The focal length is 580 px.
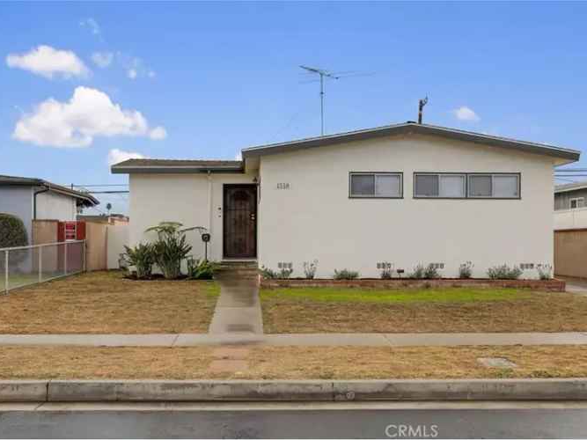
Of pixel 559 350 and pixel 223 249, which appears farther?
pixel 223 249

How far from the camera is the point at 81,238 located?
19597 mm

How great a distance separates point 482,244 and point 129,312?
9.18m

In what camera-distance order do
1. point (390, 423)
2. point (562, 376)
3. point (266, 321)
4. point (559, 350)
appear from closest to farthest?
point (390, 423) < point (562, 376) < point (559, 350) < point (266, 321)

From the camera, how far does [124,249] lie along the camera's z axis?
20.2 meters

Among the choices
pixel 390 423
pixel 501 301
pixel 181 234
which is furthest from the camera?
pixel 181 234

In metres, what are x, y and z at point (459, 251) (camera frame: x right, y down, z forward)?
(4.39, 0.82, 15.24)

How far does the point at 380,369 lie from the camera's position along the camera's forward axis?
6970 mm

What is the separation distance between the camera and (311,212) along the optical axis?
15.1m

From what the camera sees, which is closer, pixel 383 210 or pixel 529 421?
pixel 529 421

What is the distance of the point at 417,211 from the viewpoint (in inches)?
597

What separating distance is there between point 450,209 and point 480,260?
156 cm

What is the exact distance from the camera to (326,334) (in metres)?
9.28

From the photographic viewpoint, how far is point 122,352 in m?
7.93

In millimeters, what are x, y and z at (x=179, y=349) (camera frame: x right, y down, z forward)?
(-1613, 1830, 8168)

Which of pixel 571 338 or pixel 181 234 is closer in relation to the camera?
pixel 571 338

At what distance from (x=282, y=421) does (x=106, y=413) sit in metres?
1.79

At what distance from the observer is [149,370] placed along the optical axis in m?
6.85

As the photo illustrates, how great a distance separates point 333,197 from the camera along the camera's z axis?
596 inches

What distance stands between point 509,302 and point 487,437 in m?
7.82

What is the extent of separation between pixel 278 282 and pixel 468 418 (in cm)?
914

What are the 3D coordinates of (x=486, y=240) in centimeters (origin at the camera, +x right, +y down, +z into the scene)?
(509, 55, 1524)

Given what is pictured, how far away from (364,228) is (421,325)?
5278mm
